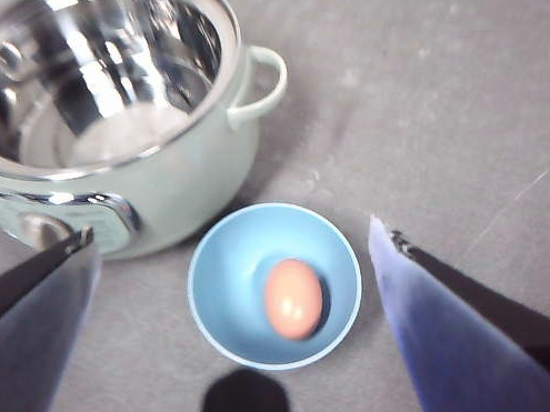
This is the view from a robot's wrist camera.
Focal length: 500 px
How far are the gripper fingertips from the egg?
Options: 9.4 inches | 43.4 inches | 20.2 inches | 4.4 inches
Answer: 9.4 inches
Before approaching the plate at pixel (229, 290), how far must I move horizontally and vertically to be lined up?
Options: left by 0.2 inches and up by 6.8 inches | left by 0.2 inches and down by 6.8 inches
Answer: left by 0.2 inches and down by 6.8 inches
Along the approach direction, how far must the gripper still advance to reach the steamer?
Options: 22.2 inches | 5.5 inches | 8.7 inches | 13.9 inches
Answer: 13.9 inches
I need the approach-axis distance from the fingertips to the plate.
Options: 4.0 inches | 8.0 inches
Answer: 8.0 inches
To center the gripper on the steamer, go left or right?
Options: left | right
Answer: left
